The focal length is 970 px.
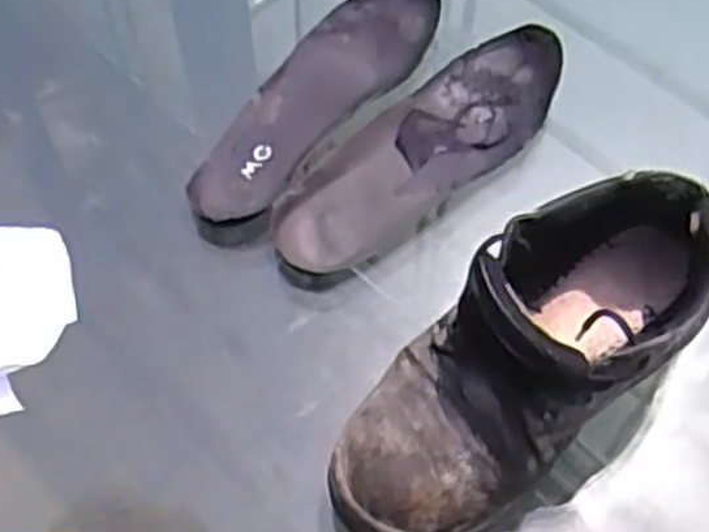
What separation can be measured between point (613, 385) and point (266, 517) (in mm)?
215

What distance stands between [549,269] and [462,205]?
8.1 cm

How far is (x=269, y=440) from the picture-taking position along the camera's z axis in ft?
1.844

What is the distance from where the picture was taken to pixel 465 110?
2.320ft

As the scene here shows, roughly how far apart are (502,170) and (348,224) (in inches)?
4.52

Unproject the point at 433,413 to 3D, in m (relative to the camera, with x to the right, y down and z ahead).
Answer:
(0.042, 0.079, 0.518)

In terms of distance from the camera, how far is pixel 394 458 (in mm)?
511

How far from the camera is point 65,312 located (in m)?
0.388

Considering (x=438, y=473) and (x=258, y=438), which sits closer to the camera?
(x=438, y=473)

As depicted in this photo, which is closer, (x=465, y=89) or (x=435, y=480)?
(x=435, y=480)

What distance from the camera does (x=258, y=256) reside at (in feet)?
2.213

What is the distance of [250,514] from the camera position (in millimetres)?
567

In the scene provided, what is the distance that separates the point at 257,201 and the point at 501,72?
21.1 centimetres

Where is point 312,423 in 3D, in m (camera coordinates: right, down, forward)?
(-0.024, 0.091, 0.560)

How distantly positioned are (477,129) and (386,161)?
0.076 metres

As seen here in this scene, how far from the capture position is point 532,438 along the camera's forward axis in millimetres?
504

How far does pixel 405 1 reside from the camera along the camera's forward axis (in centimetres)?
74.8

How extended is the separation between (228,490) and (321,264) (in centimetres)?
15.8

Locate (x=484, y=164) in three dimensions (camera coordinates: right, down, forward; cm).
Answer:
(9.1, -7.1, 67.5)

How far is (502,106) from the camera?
2.324 ft

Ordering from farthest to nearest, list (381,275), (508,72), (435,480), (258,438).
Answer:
1. (508,72)
2. (381,275)
3. (258,438)
4. (435,480)

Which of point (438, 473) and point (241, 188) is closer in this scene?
point (438, 473)

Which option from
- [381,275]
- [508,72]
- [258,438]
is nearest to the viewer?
[258,438]
